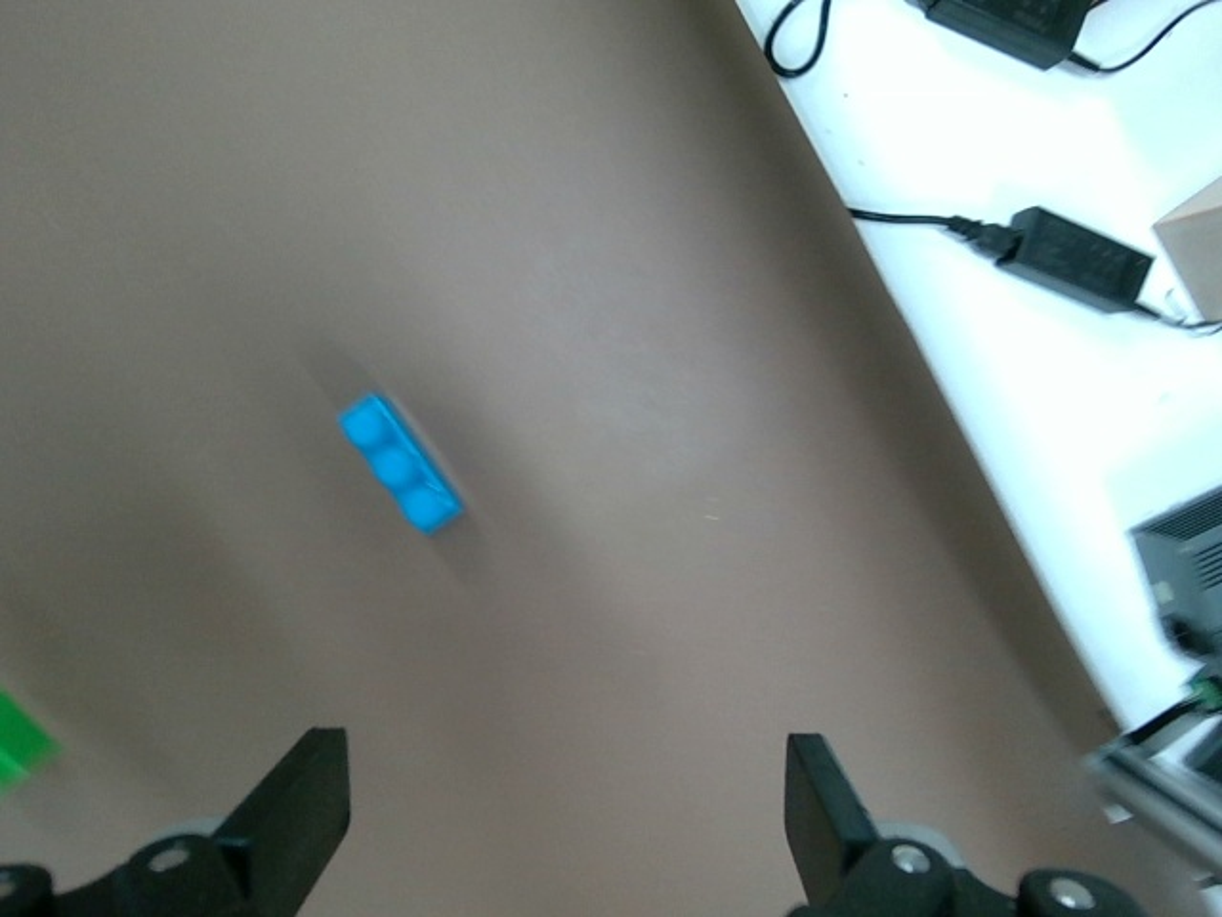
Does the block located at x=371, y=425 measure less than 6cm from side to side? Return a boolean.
True
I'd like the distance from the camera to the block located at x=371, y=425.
48.8cm.
